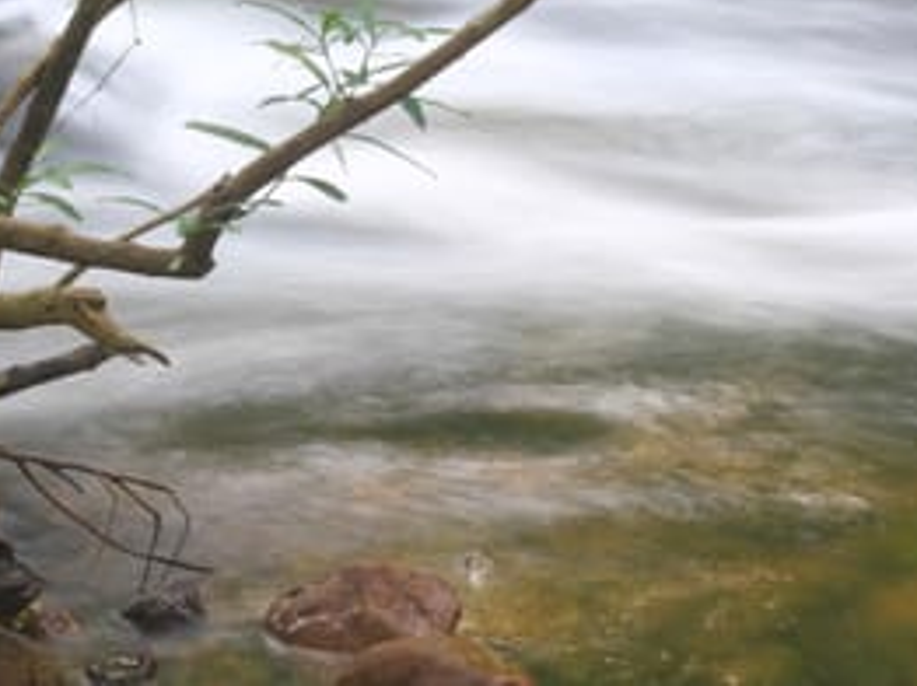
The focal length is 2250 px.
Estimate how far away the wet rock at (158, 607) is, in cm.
264.3
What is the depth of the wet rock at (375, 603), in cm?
262.9
